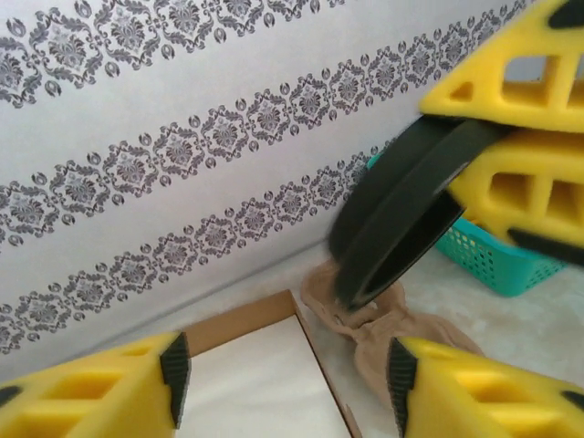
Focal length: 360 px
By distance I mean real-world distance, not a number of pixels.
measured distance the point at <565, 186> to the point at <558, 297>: 38.6 centimeters
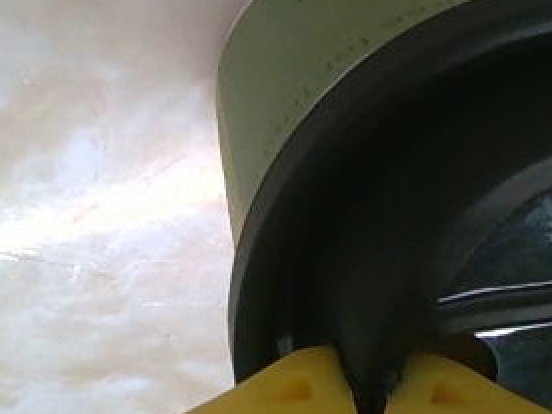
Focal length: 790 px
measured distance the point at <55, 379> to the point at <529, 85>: 17.5 centimeters
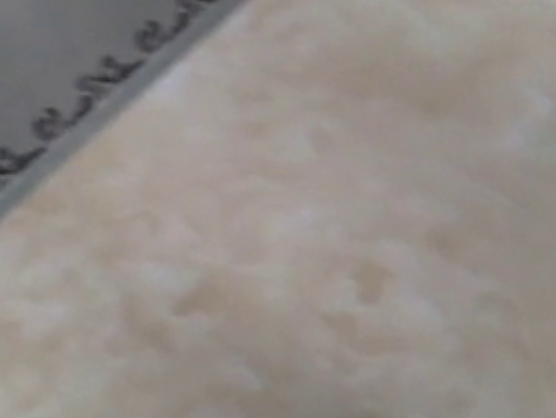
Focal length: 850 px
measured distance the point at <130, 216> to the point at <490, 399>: 11.9 centimeters
